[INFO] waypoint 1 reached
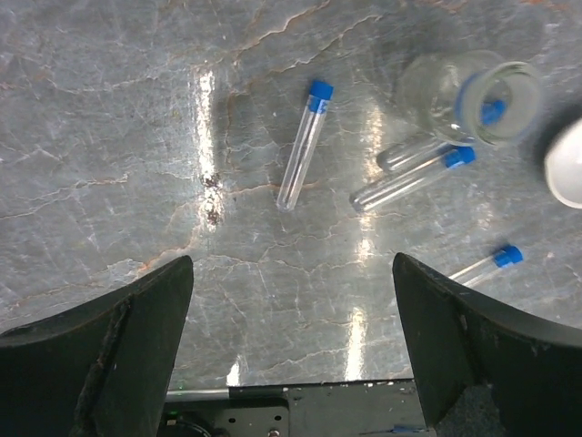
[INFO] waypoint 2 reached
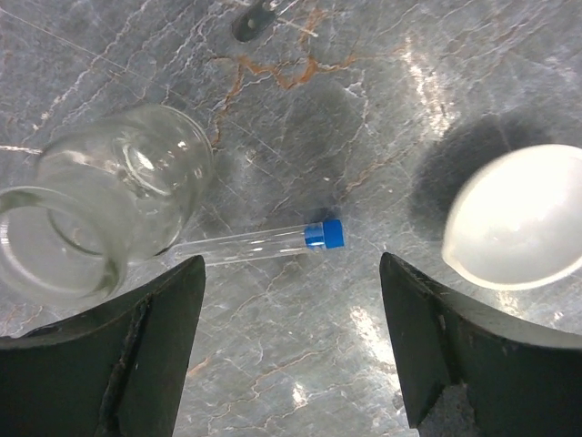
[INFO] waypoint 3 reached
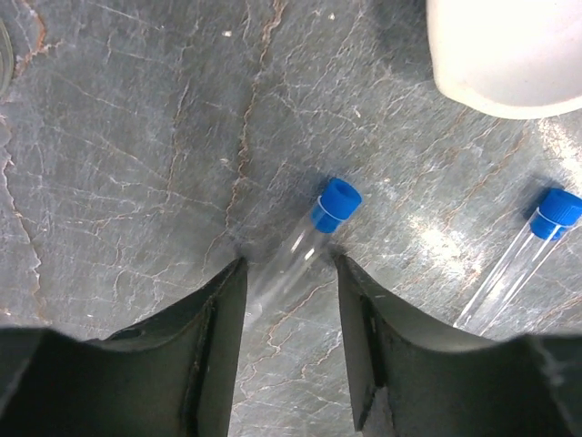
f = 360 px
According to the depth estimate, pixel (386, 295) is 10.0 centimeters from the camera.
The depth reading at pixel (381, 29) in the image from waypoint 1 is 20.6 centimeters.
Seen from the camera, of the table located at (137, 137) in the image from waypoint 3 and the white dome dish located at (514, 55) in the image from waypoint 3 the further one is the table.
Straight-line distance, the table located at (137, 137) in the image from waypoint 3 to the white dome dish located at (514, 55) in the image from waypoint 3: 11.1 centimeters.
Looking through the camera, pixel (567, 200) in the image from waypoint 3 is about 12.6 centimeters away.
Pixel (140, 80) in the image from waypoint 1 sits 20.8 centimeters from the camera.
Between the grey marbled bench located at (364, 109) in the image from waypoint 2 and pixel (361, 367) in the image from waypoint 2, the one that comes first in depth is the grey marbled bench located at (364, 109) in the image from waypoint 2.
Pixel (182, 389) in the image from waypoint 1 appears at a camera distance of 30.4 centimeters.
